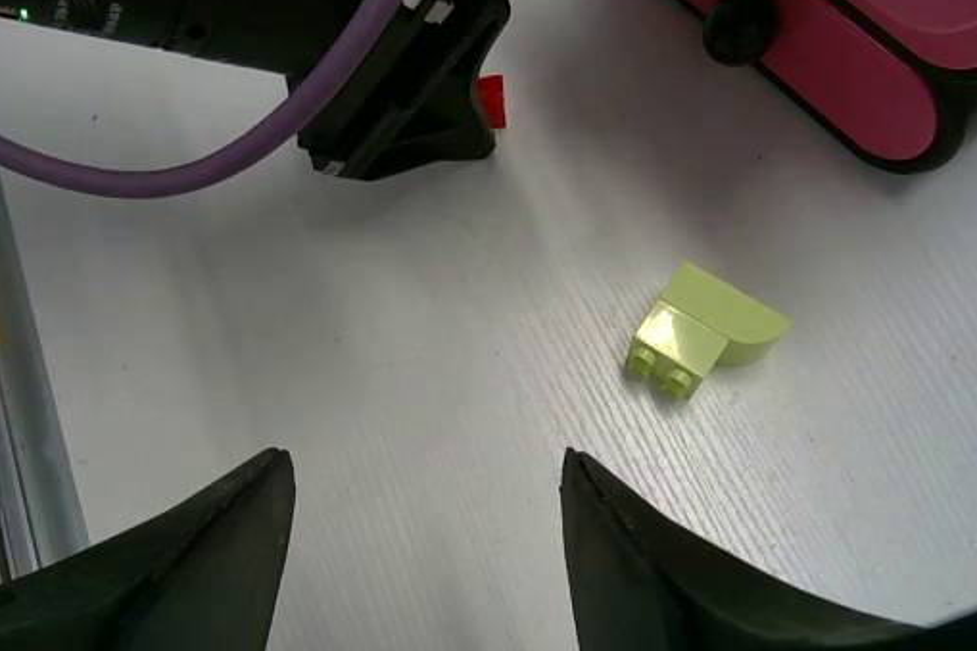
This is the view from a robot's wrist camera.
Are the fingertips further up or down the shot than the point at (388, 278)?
down

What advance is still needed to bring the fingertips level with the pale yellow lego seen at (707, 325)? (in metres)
0.119

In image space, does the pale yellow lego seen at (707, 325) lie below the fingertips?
no

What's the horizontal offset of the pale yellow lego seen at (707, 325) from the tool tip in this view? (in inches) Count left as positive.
-4.0

